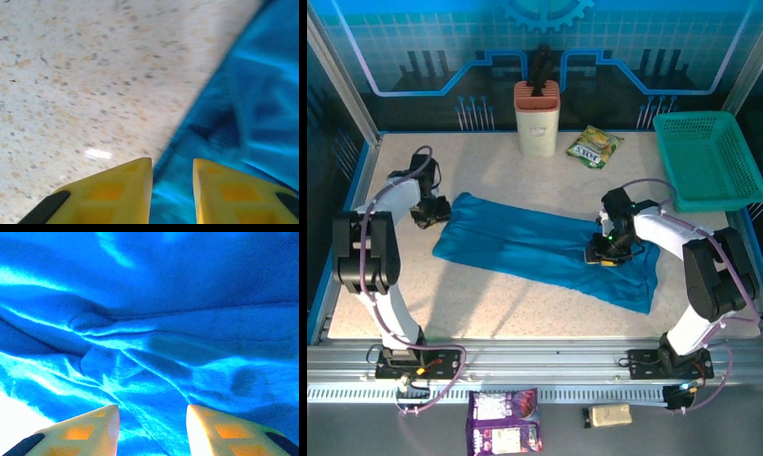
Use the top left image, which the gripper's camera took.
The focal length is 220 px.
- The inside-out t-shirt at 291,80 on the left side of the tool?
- no
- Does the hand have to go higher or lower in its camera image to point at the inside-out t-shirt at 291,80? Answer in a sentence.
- Pointing the TCP at the inside-out t-shirt at 291,80 means moving it in the image up.
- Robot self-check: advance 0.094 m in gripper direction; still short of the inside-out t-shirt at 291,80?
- no
